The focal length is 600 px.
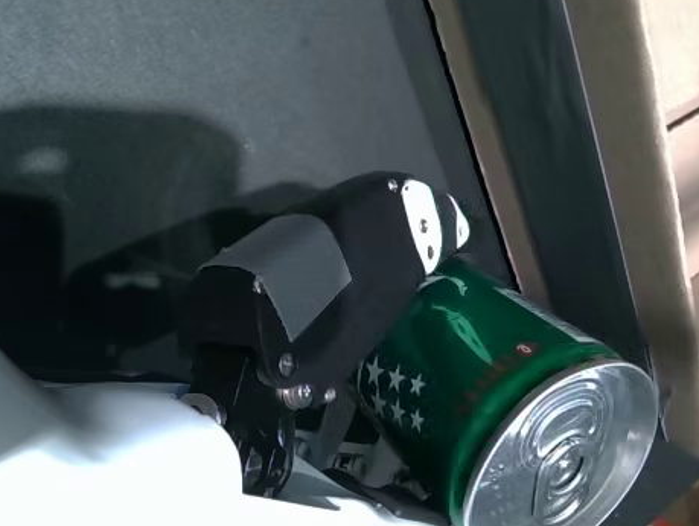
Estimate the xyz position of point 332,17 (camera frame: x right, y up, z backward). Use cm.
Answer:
(-0.5, 8.5, -21.5)

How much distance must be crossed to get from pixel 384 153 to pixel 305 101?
1.45 inches

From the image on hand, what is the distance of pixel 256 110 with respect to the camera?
0.21 m

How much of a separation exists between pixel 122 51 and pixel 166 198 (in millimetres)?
46

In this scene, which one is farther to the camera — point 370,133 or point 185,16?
point 370,133

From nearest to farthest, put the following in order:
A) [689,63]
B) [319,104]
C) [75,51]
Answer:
[75,51] < [319,104] < [689,63]

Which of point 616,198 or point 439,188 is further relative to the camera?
point 439,188

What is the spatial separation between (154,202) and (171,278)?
0.086 feet

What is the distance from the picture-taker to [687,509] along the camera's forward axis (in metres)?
1.80

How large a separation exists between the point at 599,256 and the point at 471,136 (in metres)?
0.07

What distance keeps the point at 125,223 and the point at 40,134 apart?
0.113 ft

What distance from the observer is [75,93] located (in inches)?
7.31

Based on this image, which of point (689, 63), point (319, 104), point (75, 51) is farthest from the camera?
point (689, 63)

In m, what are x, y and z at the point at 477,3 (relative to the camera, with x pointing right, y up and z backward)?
(0.043, 0.086, -0.201)

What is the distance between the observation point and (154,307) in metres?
0.21

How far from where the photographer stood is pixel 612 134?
0.18 meters

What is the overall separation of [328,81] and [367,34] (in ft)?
0.08

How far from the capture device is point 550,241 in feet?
0.77

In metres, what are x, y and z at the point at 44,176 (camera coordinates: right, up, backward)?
(-0.091, 0.026, -0.186)

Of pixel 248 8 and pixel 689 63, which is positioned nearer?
pixel 248 8

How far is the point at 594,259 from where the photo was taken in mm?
215

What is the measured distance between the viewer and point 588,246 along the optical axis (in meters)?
0.21

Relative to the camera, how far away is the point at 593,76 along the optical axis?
173 mm
